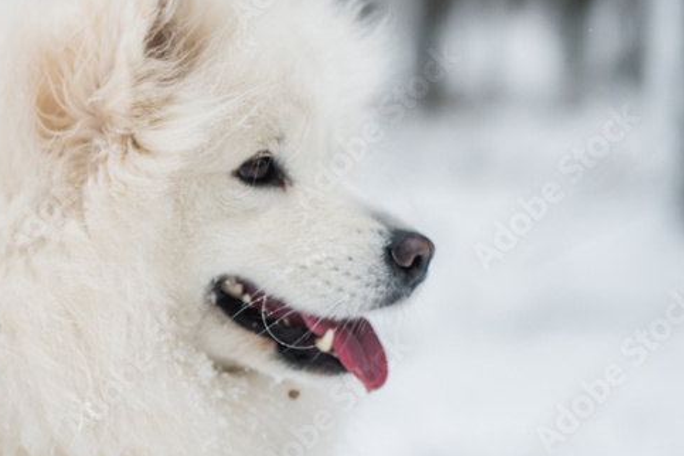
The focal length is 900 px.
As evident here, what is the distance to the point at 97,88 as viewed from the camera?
2.12 meters

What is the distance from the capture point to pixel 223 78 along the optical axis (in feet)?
7.48

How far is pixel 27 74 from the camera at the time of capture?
212 centimetres

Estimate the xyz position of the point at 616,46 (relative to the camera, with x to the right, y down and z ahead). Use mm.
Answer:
(5571, -3768, 19255)

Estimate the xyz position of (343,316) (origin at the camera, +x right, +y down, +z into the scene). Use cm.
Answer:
(0, 23, 237)

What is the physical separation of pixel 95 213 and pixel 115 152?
0.52 ft

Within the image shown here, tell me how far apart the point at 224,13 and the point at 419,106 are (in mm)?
12836

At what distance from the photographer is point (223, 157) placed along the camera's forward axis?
7.57 ft

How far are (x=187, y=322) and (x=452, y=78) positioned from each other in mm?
15085

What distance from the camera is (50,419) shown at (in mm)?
2032

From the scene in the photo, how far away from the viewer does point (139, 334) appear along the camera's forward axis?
2161 millimetres

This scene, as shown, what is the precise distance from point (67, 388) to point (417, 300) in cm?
99

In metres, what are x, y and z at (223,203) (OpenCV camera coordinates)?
(-0.31, -0.06, 2.31)

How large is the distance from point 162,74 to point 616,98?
14.5m

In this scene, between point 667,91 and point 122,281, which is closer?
point 122,281

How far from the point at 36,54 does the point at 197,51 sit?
41 centimetres

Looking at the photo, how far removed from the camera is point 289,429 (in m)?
2.54

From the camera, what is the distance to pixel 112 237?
2121 millimetres

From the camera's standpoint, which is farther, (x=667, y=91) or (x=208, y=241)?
(x=667, y=91)

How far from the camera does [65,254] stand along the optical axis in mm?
2076
